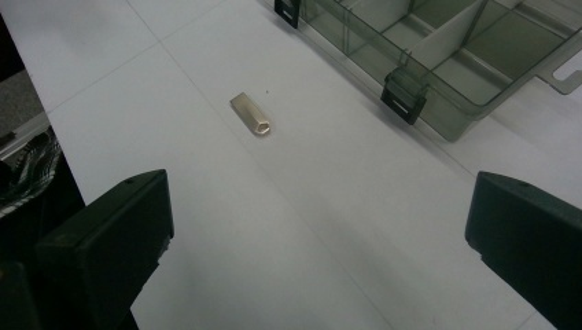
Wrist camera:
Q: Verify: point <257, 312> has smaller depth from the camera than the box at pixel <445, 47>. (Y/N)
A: Y
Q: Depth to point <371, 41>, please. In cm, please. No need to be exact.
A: Approximately 18 cm.
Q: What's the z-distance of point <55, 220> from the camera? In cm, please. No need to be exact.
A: Close to 24 cm.
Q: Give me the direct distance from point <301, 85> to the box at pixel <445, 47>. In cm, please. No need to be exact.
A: Just about 10 cm.
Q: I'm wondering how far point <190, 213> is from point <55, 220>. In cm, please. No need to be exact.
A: Approximately 14 cm.
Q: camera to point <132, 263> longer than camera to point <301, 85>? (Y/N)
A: N
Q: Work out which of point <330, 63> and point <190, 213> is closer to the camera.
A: Point <190, 213> is closer.
